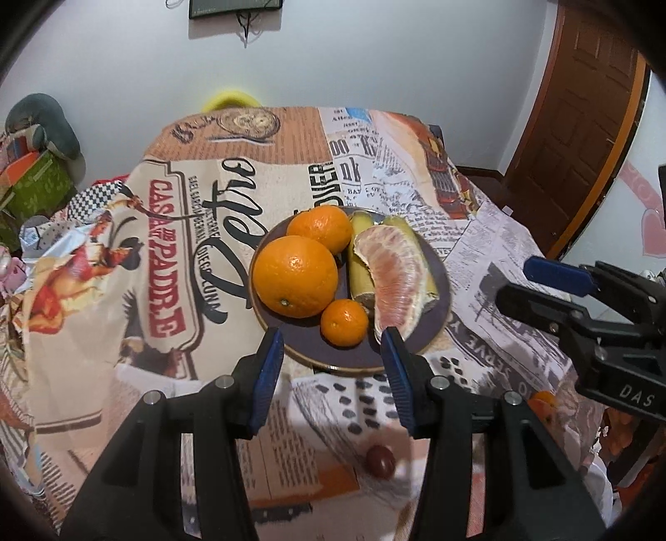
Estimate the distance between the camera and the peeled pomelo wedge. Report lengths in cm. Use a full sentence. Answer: Along the camera's viewing axis, the peeled pomelo wedge is 19.5 centimeters out.
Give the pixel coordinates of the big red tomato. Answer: I don't see any big red tomato in this image.
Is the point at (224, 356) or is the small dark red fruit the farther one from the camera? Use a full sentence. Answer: Of the point at (224, 356) and the small dark red fruit, the more remote from the camera is the point at (224, 356).
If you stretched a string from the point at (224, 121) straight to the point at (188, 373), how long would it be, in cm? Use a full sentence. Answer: From the point at (224, 121) to the point at (188, 373) it is 44.9 centimeters.
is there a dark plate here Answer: Yes.
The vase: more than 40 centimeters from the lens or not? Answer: The camera can't see the vase from here.
